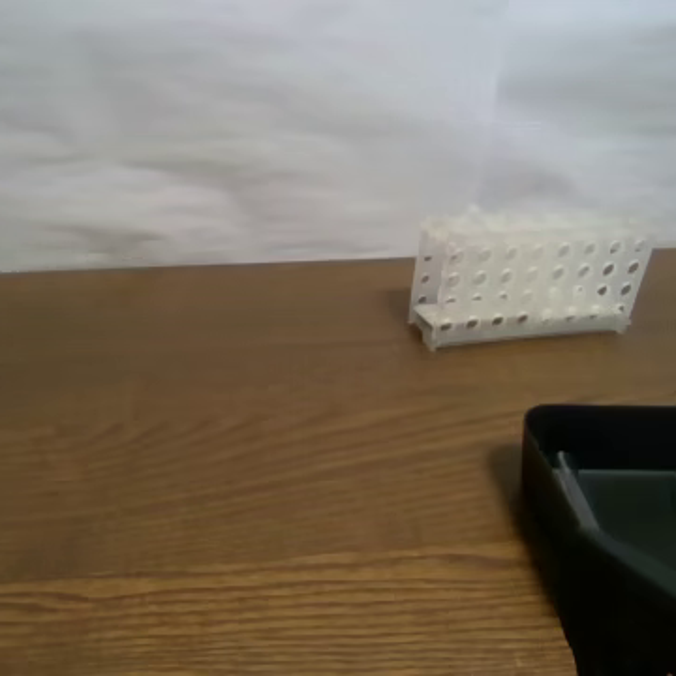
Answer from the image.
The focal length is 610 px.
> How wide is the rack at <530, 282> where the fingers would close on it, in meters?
About 0.100 m
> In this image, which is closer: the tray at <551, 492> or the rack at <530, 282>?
The tray
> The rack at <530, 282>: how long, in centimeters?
About 18.5 cm
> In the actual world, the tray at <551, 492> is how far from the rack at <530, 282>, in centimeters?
About 22.2 cm
